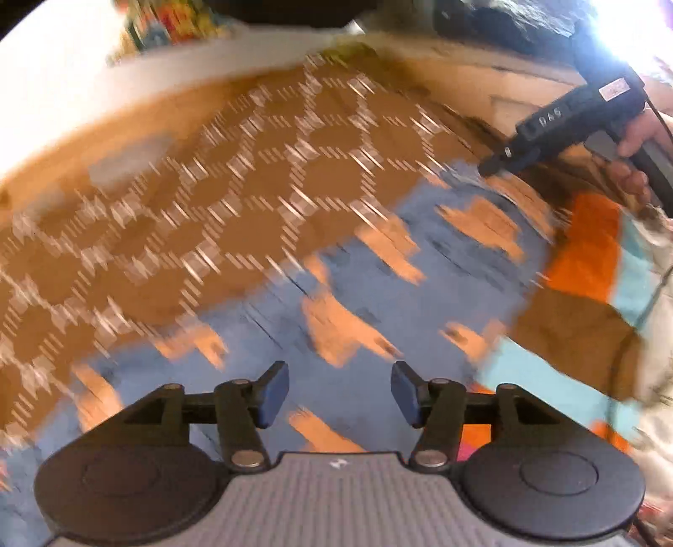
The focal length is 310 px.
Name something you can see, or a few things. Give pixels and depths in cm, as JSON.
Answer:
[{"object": "brown patterned bedcover", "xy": [210, 219], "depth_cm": 27.6}, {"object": "pants", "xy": [379, 320], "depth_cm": 22.2}, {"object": "striped blanket", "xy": [589, 269], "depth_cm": 20.3}]

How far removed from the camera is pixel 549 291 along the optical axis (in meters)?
0.209

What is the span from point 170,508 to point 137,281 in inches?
10.08

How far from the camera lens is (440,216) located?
10.59 inches

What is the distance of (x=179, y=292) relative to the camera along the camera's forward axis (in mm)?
230

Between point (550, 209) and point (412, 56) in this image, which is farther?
point (412, 56)

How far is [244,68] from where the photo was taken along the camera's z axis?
0.399 m

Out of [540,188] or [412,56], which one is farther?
[412,56]

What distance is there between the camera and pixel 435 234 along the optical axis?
0.260m

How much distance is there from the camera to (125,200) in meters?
0.301

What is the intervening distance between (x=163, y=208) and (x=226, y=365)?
0.211 meters

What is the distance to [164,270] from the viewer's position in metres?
0.245

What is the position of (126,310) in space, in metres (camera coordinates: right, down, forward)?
(-0.182, 0.018, 0.223)

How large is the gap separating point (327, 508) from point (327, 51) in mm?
510

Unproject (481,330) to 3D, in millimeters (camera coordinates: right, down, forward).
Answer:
(99, 29, 202)

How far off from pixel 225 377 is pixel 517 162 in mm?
285

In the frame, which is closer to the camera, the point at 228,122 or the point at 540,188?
the point at 540,188

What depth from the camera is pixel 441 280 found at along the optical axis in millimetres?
235
